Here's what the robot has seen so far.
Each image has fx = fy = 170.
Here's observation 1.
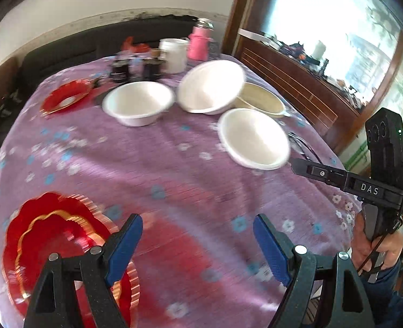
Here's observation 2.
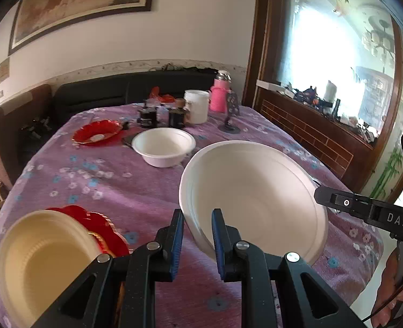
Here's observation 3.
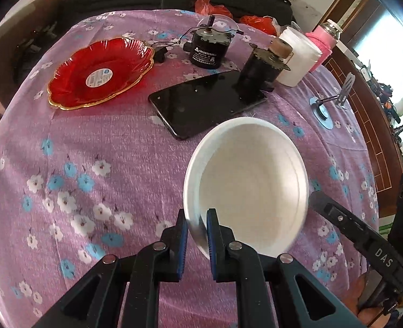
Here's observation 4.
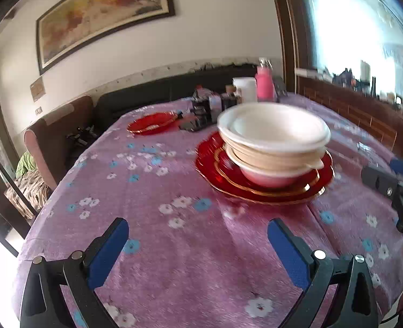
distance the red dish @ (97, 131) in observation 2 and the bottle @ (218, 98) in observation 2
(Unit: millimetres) 492 mm
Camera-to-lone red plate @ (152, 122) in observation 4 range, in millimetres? 525 mm
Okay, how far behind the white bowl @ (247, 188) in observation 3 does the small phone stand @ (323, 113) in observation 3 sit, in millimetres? 129 mm
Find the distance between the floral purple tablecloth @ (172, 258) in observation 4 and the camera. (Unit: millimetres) 152 mm
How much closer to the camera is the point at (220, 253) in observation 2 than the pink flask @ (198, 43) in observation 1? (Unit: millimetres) 433 mm
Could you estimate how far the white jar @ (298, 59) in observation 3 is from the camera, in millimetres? 212 mm
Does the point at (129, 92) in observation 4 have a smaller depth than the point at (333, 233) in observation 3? no
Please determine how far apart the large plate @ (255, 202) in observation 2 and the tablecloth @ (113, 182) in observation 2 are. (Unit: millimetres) 254 mm
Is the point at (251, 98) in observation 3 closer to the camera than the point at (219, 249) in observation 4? no
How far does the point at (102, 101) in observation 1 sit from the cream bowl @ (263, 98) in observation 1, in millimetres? 418 mm
